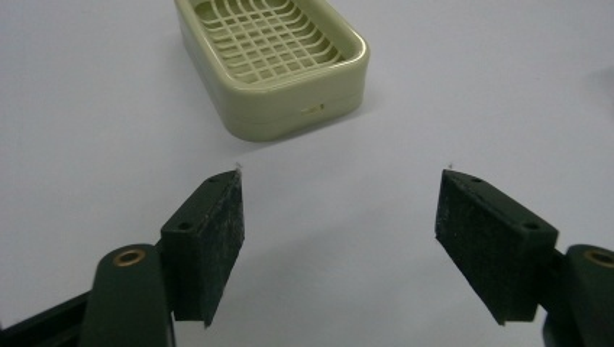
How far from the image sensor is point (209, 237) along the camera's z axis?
7.2 centimetres

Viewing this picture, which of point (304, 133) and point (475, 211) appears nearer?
point (475, 211)

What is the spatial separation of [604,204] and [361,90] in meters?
0.137

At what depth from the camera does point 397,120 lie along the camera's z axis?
7.21 inches

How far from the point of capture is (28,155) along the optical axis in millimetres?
154

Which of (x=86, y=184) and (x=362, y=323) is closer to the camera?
(x=362, y=323)

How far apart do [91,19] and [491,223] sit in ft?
0.909

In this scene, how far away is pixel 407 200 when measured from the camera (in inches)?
5.99

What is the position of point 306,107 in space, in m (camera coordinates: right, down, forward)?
(-0.001, -0.034, 0.163)

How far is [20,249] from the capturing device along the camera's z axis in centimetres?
12.8

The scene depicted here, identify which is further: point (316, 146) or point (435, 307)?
point (316, 146)

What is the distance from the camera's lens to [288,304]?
0.399 ft

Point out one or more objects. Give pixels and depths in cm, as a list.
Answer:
- soap dish [271, 61]: 18.5 cm

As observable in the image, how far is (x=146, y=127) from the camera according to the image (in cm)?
16.8

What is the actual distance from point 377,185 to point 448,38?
15.5cm

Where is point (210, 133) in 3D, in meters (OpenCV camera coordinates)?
(-0.052, -0.022, 0.169)

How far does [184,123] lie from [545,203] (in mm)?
192

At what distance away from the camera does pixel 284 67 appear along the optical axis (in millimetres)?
178
